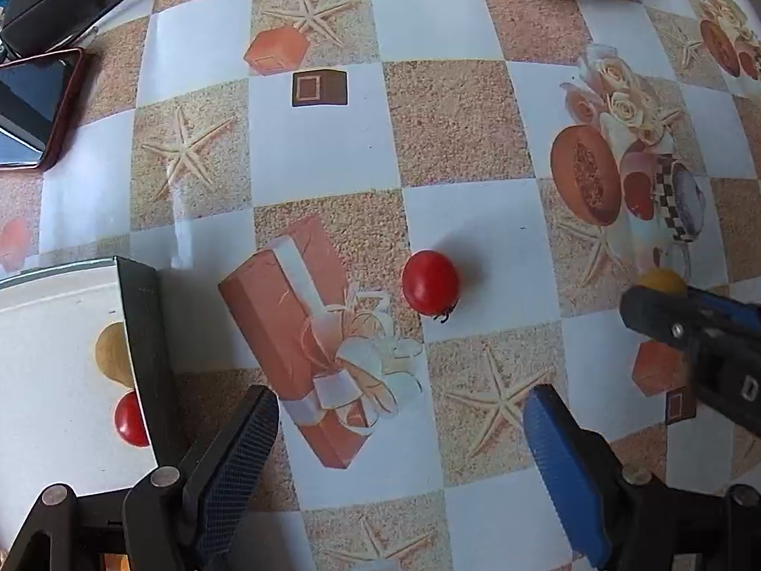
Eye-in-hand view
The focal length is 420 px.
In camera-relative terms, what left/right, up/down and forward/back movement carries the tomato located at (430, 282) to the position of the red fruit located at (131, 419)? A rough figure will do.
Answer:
11cm to the left, 5cm down and 2cm back
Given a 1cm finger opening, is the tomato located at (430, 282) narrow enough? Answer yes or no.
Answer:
No
